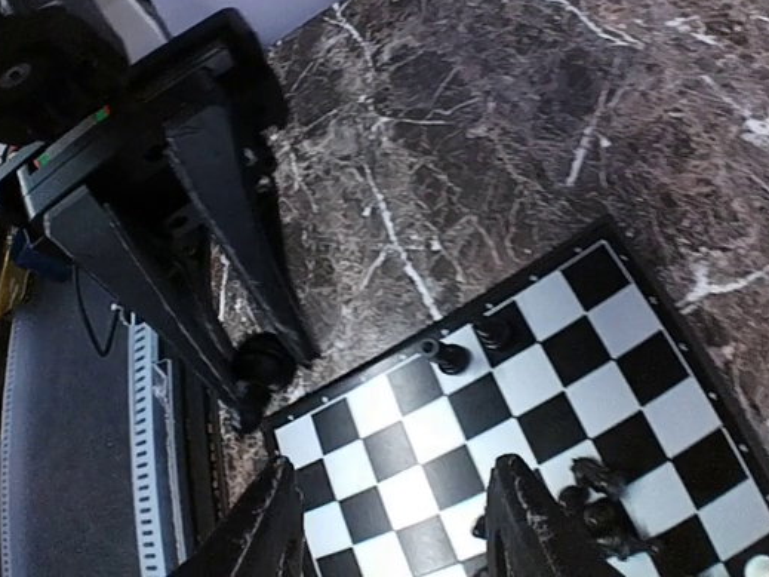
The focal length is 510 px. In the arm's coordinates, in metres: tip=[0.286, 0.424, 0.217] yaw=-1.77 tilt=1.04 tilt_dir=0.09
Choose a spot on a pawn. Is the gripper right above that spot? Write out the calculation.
Pawn: pixel (451, 358)
Where the gripper would land: (557, 477)
Offset right in the picture ≈ -0.053 m
Offset up in the picture ≈ 0.075 m
Picture right, in the arm's axes = (cos(yaw), sin(yaw)) = (cos(-1.77), sin(-1.77)) = (-0.198, -0.980)
Picture up, in the arm's axes = (-sin(yaw), cos(yaw)) = (0.980, -0.198)
Move = offset right · picture right + offset up · picture up = -0.053 · (-0.198, -0.980) + 0.075 · (0.980, -0.198) = (0.084, 0.037) m
Target = tip + move = (0.286, 0.424) + (0.084, 0.037) = (0.370, 0.461) m
Distance to move = √(0.084² + 0.037²) = 0.092 m
Lined up (within 0.02 m)? 0.092 ≥ 0.02, so no
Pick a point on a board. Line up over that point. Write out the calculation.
Board: pixel (394, 447)
Where the gripper would land: (557, 477)
Offset right in the picture ≈ -0.095 m
Offset up in the picture ≈ 0.026 m
Picture right, in the arm's axes = (cos(yaw), sin(yaw)) = (cos(-1.77), sin(-1.77)) = (-0.198, -0.980)
Picture up, in the arm's axes = (-sin(yaw), cos(yaw)) = (0.980, -0.198)
Move = offset right · picture right + offset up · picture up = -0.095 · (-0.198, -0.980) + 0.026 · (0.980, -0.198) = (0.044, 0.088) m
Target = tip + move = (0.286, 0.424) + (0.044, 0.088) = (0.330, 0.512) m
Distance to move = √(0.044² + 0.088²) = 0.098 m
Lined up to begin with (within 0.02 m)? 0.098 ≥ 0.02, so no
